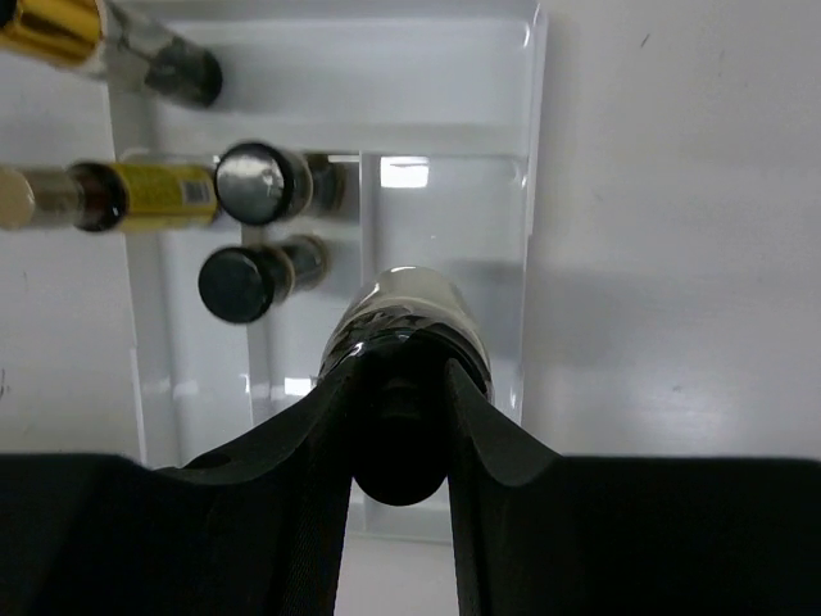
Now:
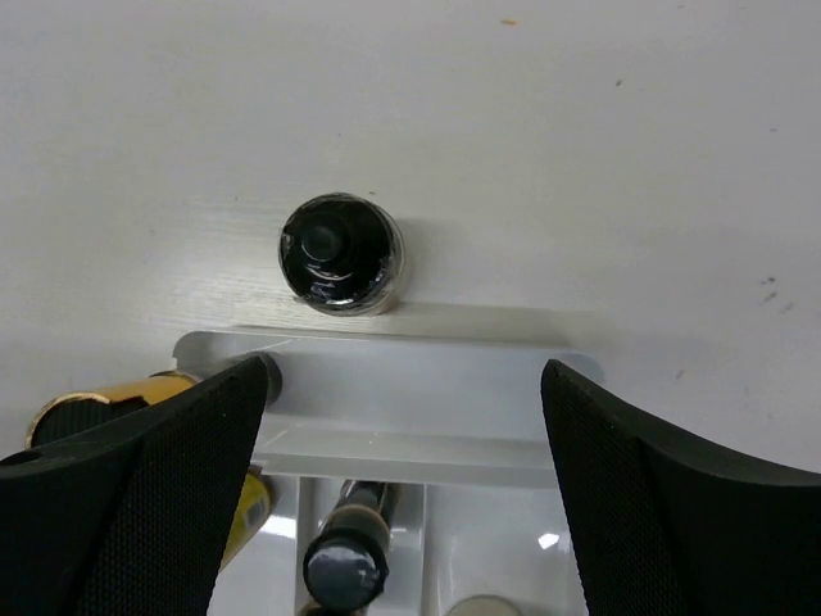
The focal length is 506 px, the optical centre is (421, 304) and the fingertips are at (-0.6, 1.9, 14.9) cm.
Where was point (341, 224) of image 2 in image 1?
out of view
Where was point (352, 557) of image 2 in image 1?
[258, 166]
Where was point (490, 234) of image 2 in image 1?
out of view
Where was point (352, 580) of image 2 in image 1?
[258, 189]
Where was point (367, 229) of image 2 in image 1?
out of view
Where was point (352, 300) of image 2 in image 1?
out of view
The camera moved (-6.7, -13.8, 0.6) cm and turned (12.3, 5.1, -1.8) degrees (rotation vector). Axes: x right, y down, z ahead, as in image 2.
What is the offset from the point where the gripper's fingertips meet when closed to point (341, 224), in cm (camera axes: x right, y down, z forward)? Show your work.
Same point in image 1: out of view, so can't triangulate
Depth ~ 21.1 cm
Right of the camera = (x - centre x) * depth / focal length = (341 - 421) * 21.1 / 506 = -3.3 cm
Down from the camera = (y - centre y) * depth / focal length = (224 - 304) * 21.1 / 506 = -3.3 cm
From the fingertips = (right, down, depth) - fingertips = (-3.3, -3.3, 21.1) - (-0.6, 1.9, 14.9) = (-2.7, -5.2, 6.2) cm
Between the fingers? no
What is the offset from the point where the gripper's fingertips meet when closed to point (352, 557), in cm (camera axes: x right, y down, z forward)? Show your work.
Same point in image 1: (258, 166)
Lens distortion: small
Without the rotation = (258, 166) rotated by (-12.3, -5.1, 1.8) degrees = (216, 270)
Disparity in y = 270 - 557 = -287 px
Pixels from centre = 270 - 304 = -34 px
Depth = (focal length * move down - pixels from centre * move ahead) / disparity = (506 * (-13.8) - (-34) * 0.6) / (-287) = (-6982.8 - (-20.4)) / (-287) = -6962.4 / (-287) = 24.3 cm
Right of the camera ~ -3.4 cm
Down from the camera ~ 12.3 cm
From the fingertips = (right, down, depth) - fingertips = (-3.4, 12.3, 24.3) - (-0.6, 1.9, 14.9) = (-2.8, 10.4, 9.4) cm
Between the fingers? no
